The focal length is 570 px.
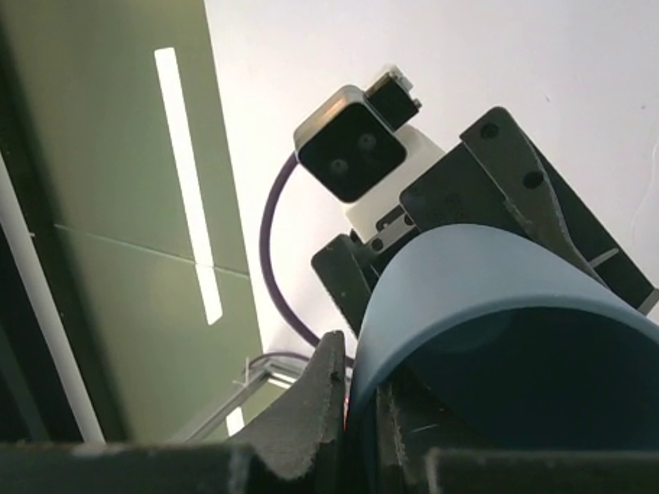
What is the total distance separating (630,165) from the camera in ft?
1.924

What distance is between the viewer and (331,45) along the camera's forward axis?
728 millimetres

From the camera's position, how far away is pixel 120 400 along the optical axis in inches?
84.10

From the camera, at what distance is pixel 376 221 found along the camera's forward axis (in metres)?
0.293

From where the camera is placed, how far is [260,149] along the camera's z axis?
872 mm

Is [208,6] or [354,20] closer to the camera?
[354,20]

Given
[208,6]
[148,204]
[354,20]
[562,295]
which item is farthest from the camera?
[148,204]

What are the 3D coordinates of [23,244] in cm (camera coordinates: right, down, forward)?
(-96.3, -0.5, 184.4)

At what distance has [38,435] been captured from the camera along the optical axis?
7.307 feet

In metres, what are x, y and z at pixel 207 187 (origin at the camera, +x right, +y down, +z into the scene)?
(-0.281, -0.137, 1.341)

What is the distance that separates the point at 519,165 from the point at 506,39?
448 millimetres

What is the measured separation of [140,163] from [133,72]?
8.89 inches

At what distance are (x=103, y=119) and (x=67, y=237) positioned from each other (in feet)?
1.734

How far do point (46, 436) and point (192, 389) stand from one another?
0.879 meters

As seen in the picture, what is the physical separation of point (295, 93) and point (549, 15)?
1.137 ft

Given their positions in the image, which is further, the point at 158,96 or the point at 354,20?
the point at 158,96

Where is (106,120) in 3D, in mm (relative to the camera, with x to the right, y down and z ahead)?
(-544, -308, 1436)

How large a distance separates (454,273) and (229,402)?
93.9 centimetres

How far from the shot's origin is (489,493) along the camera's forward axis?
31 mm

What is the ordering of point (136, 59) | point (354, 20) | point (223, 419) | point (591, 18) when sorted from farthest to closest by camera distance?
point (136, 59) → point (223, 419) → point (354, 20) → point (591, 18)

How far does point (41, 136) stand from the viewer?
63.96 inches

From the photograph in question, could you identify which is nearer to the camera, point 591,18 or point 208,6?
point 591,18

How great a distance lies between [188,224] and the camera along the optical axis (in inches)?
56.65
